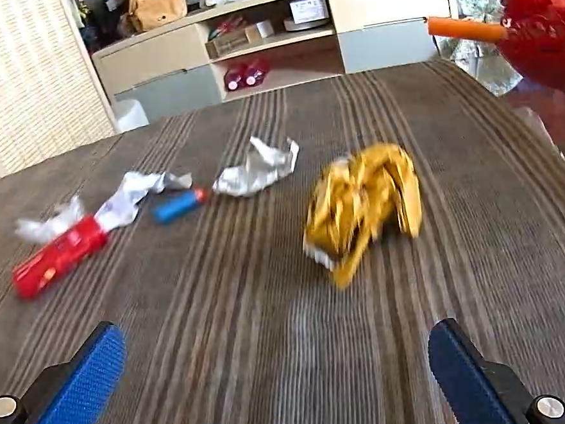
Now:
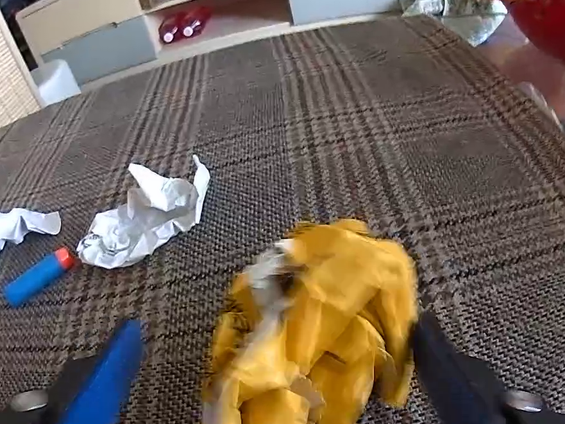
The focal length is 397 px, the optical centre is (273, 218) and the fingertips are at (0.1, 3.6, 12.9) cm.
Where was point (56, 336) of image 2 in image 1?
[196, 234]
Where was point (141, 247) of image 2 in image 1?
[256, 185]
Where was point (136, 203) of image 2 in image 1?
[252, 161]
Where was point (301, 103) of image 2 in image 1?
[353, 115]
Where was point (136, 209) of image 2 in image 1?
[251, 165]
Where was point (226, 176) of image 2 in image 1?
[308, 152]
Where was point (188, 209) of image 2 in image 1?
[286, 165]
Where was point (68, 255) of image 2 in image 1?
[202, 193]
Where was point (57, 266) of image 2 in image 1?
[194, 199]
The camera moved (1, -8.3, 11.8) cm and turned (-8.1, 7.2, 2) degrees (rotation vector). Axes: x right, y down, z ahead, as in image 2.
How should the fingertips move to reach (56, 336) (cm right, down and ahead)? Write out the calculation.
In image 1: (196, 234)
Lens distortion: too large to triangulate
Estimated depth ≈ 16.4 cm
Right of the camera ≈ -10.4 cm
Down from the camera ≈ 5.7 cm
From the fingertips = (right, down, depth) - fingertips = (-10.4, 5.7, 16.4) - (0.1, 3.6, 12.9) = (-10.5, 2.1, 3.5) cm
Would the fingertips close on that exact spot? no
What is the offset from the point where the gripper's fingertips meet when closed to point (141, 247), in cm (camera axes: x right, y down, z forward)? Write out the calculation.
In image 1: (256, 185)
Lens distortion: small
Corrected for the turn = (256, 185) rotated by (8.1, -7.2, -2) degrees = (202, 128)
Disparity in y = 128 - 247 = -119 px
Pixels from centre = 128 - 218 = -90 px
Depth = (focal length * move down - pixels from centre * move ahead) / disparity = (397 * (-8.3) - (-90) * 11.8) / (-119) = (-3295.1 - (-1062)) / (-119) = -2233.1 / (-119) = 18.8 cm
Right of the camera ≈ -6.5 cm
Down from the camera ≈ 1.4 cm
From the fingertips = (right, down, depth) - fingertips = (-6.5, 1.4, 18.8) - (0.1, 3.6, 12.9) = (-6.6, -2.2, 5.9) cm
Would the fingertips close on that exact spot? no
